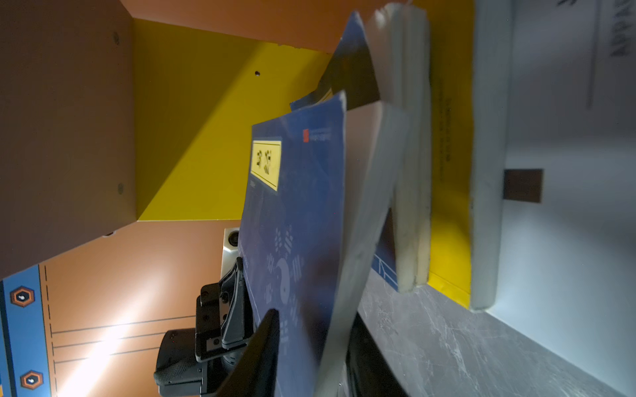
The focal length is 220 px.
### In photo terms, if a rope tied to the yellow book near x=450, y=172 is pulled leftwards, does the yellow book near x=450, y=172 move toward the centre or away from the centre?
Toward the centre

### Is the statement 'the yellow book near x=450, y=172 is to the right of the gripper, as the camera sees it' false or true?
True

